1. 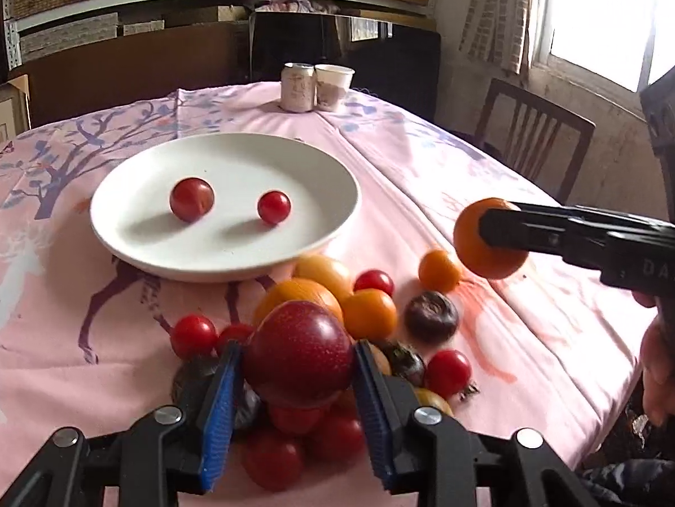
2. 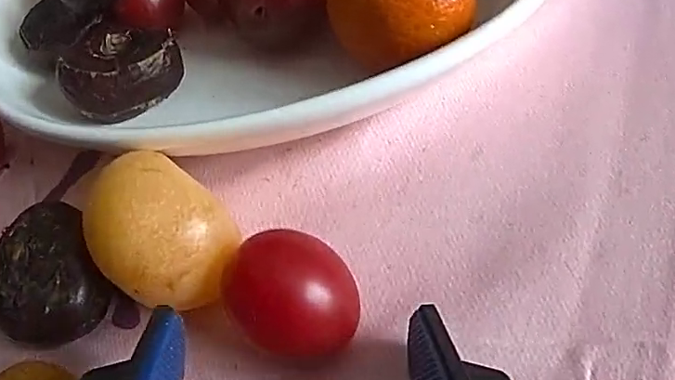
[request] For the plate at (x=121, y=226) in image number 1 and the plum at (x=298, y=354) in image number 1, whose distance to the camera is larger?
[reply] The plate.
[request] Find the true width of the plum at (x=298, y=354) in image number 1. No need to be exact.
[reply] Around 4 centimeters.
